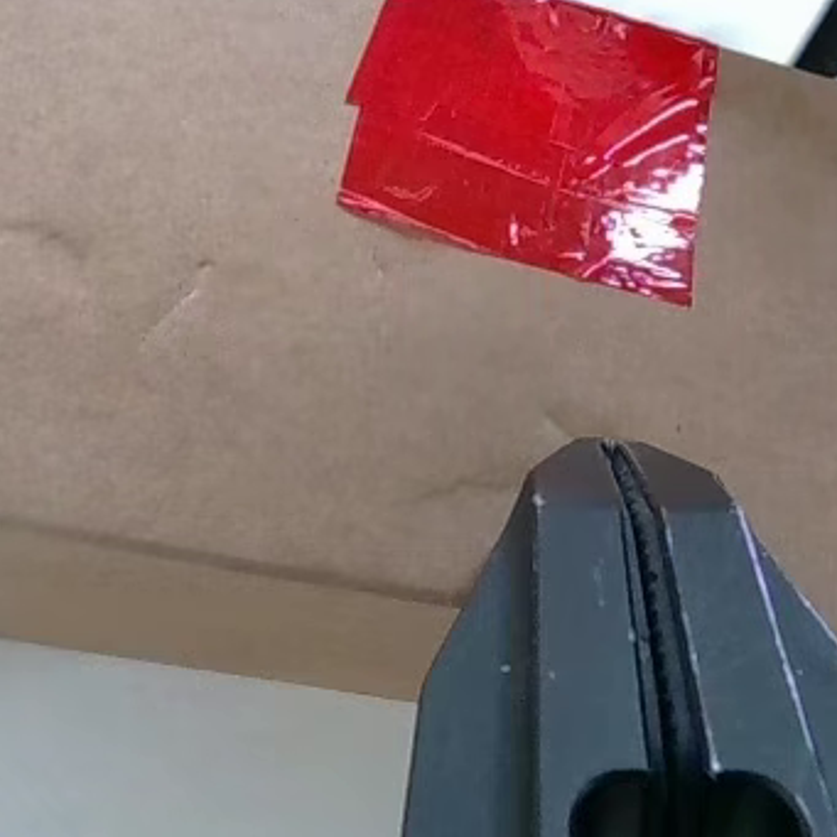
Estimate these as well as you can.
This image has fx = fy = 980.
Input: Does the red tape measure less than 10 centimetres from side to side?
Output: yes
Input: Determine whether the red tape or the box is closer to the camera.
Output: The nearer one is the box.
